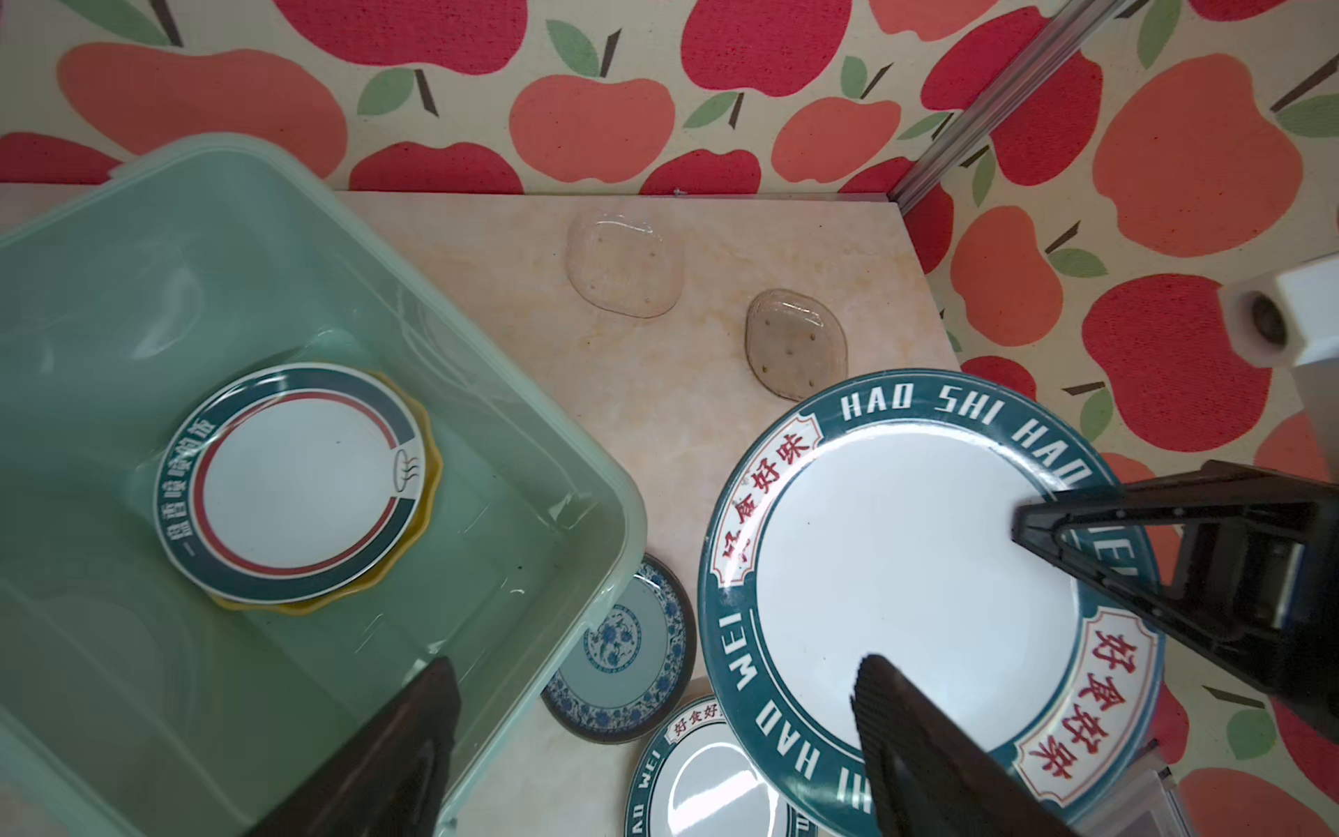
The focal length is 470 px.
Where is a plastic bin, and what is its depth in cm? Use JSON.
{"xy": [206, 271], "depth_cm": 32.4}
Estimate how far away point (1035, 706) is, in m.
0.19
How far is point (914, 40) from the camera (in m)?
0.54
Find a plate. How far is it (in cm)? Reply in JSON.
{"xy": [290, 475], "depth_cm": 38.6}
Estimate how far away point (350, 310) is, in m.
0.39
